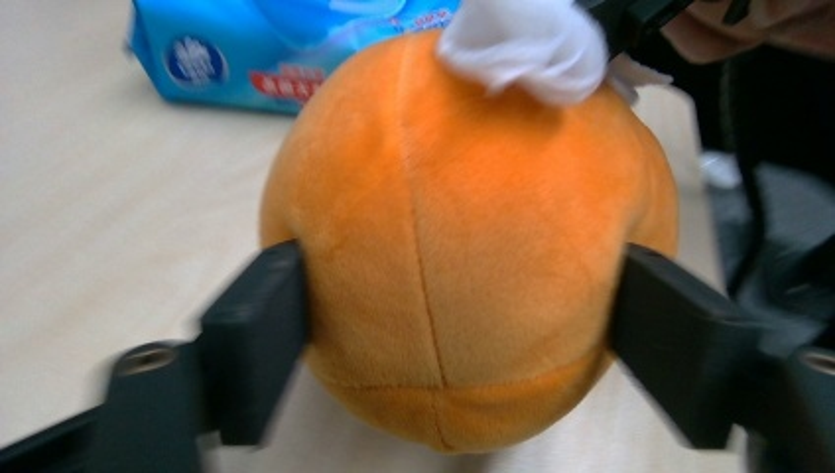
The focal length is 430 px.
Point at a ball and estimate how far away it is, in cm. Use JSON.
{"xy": [463, 257], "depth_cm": 7.3}
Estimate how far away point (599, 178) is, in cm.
9.0
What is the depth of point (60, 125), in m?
0.24
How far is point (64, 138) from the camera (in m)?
0.23
